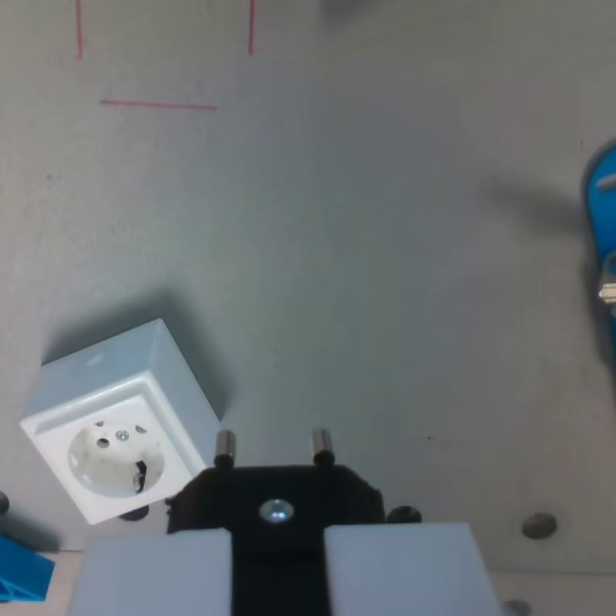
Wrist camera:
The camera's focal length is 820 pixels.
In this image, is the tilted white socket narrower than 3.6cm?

no

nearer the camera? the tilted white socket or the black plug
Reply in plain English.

Comparing the tilted white socket and the black plug, the smaller distance from the camera belongs to the black plug.

